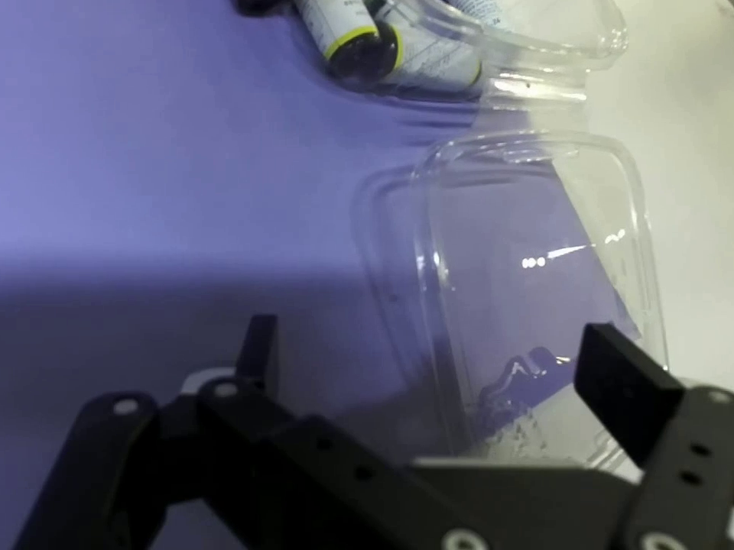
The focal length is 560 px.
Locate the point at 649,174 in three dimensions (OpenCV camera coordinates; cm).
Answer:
(19.9, -7.1, 41.4)

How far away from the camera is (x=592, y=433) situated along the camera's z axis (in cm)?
25.2

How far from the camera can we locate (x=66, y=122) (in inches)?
5.98

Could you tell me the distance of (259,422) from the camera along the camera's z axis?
10.3cm

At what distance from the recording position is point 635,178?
39.6cm

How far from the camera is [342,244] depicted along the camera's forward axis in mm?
200

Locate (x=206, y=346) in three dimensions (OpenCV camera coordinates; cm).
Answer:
(-4.5, 2.0, 15.4)

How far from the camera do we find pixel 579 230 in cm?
31.5

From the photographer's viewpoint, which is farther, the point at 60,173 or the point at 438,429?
the point at 438,429

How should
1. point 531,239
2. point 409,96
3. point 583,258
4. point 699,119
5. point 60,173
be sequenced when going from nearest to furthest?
1. point 60,173
2. point 409,96
3. point 531,239
4. point 583,258
5. point 699,119

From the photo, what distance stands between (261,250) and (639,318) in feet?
0.771

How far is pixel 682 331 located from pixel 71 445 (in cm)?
34.9

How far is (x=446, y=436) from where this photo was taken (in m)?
0.197

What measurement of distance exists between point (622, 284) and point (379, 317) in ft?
0.608

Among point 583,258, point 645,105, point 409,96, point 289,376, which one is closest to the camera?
point 289,376

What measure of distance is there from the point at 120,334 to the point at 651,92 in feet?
1.604

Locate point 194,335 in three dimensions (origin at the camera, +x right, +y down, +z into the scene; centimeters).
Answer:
(-4.8, 1.7, 15.2)

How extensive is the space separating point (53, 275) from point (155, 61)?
0.271 feet

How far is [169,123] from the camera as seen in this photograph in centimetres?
17.3

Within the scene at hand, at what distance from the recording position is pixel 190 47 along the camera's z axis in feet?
0.623

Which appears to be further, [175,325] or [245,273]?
[245,273]

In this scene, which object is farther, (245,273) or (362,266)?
(362,266)
